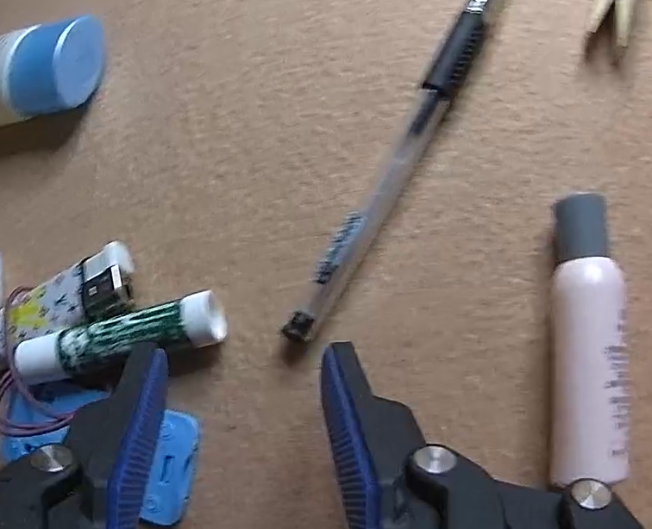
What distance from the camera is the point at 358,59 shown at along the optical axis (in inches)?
6.49

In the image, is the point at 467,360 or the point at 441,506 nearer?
the point at 441,506

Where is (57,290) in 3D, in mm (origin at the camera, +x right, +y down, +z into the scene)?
(-90, 10, 165)

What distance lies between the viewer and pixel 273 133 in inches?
6.58

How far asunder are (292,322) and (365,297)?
0.021 meters

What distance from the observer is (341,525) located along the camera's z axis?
5.30 inches

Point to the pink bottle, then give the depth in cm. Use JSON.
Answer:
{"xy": [588, 348], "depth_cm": 11.2}

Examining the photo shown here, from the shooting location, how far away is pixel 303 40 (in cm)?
17.2

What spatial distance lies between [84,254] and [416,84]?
0.128 metres

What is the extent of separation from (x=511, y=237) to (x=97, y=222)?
5.44 inches

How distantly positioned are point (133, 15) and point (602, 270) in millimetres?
201

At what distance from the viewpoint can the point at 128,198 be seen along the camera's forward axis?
0.581 ft

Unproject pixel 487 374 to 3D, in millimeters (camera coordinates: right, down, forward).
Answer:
(43, 29, 134)

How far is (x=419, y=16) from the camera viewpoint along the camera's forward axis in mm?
163

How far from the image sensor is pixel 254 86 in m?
0.173

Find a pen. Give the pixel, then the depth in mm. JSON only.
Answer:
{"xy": [411, 141], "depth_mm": 148}

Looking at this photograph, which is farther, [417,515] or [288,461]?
[288,461]

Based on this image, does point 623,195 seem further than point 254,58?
No

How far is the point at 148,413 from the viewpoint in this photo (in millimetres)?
93
